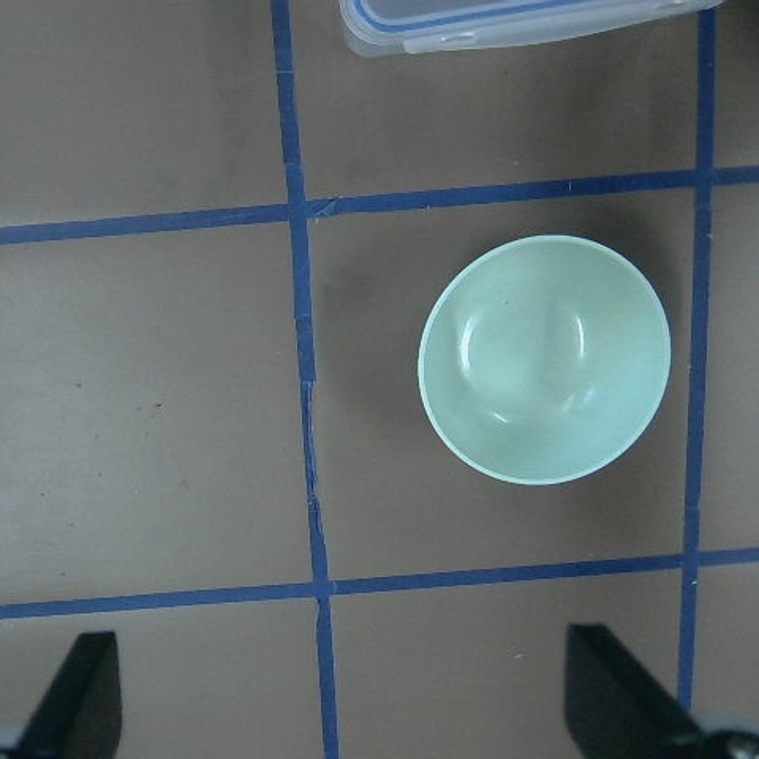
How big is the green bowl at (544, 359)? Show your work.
True size ≈ 13.2 cm
Edge pixels: (419, 359), (669, 359)
Size in the image = 669 − 419 = 250 px
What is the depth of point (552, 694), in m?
0.493
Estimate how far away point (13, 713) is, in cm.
49.8
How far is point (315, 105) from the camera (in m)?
0.420
